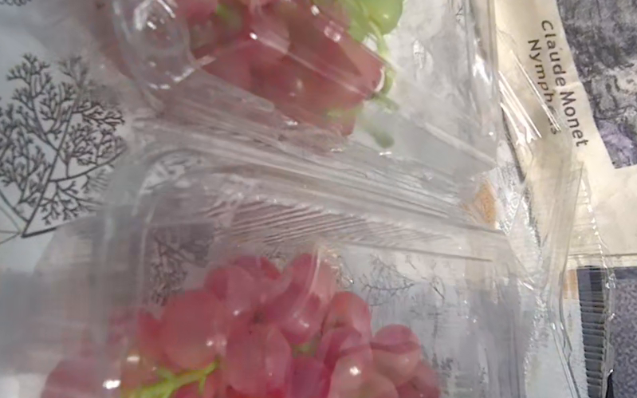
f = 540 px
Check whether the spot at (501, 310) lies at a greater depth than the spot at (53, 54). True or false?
true
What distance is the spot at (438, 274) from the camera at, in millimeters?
321mm
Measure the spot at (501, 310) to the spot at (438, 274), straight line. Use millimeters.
110mm
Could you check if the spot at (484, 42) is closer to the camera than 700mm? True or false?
true
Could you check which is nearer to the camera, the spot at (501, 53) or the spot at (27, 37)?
the spot at (27, 37)
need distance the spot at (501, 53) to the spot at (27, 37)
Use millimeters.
365mm
